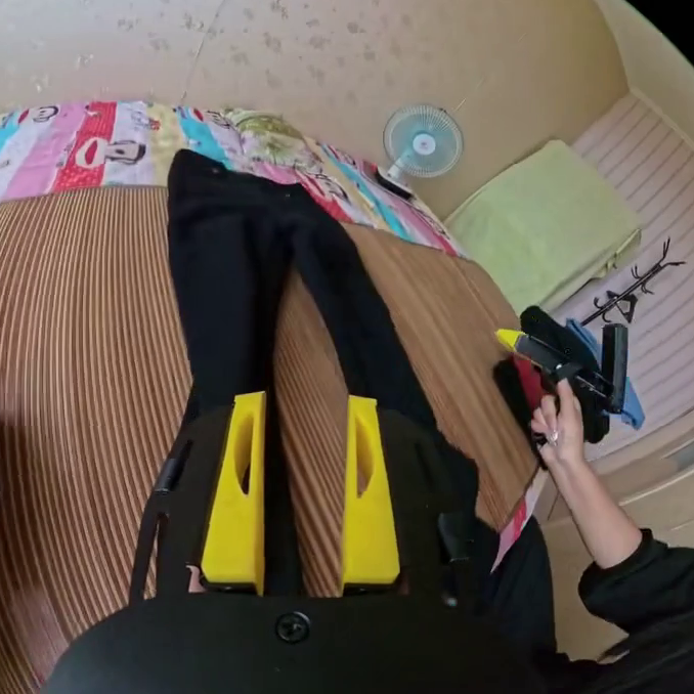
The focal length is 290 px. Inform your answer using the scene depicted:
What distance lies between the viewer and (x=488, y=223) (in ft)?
7.378

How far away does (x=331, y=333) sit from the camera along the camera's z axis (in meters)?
0.462

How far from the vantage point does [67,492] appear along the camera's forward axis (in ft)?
0.501

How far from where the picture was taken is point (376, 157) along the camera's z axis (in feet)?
5.107

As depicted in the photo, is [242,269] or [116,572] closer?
[116,572]

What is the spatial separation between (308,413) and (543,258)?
2.398 metres

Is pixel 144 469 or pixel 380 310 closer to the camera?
pixel 144 469

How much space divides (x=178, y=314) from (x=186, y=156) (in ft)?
1.767

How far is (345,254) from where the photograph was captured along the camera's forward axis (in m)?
0.646

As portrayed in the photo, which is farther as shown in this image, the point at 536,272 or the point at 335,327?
the point at 536,272

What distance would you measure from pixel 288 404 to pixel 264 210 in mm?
462

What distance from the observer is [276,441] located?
0.299 m

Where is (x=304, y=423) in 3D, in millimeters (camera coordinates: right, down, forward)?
(-51, 92, 341)

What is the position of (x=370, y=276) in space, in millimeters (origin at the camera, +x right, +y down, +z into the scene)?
(55, -165, 682)

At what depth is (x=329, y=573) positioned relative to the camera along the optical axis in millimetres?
240

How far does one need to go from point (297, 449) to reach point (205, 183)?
1.926ft

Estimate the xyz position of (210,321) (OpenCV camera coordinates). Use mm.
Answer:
(-165, -35, 331)

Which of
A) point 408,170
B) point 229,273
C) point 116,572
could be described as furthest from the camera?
point 408,170

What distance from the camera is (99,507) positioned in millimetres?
164

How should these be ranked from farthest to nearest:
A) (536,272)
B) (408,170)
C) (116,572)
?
(536,272)
(408,170)
(116,572)

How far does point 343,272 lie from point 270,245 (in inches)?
6.17

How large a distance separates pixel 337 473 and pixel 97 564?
0.275 m

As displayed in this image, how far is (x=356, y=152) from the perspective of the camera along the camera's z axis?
1480mm
